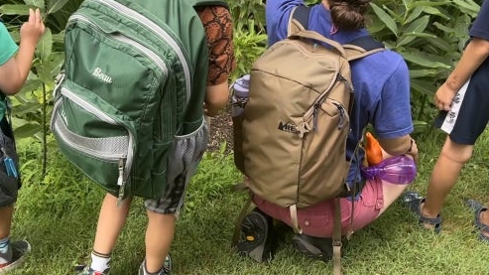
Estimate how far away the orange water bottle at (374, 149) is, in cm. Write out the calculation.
Opposite edges: (368, 131), (372, 165)
True size ≈ 15.3 cm
Size in pixels = √((372 − 368)² + (165 − 131)²) = 34 px
Focal length ≈ 570 px
Depth = focal length × true size ÷ size in pixels = 570 × 15.3 ÷ 34 = 256.5 cm
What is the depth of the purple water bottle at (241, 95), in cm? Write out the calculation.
Opposite edges: (241, 77), (238, 115)
True size ≈ 14.7 cm
Size in pixels = √((241 − 238)² + (115 − 77)²) = 38 px
Depth = focal length × true size ÷ size in pixels = 570 × 14.7 ÷ 38 = 220.5 cm
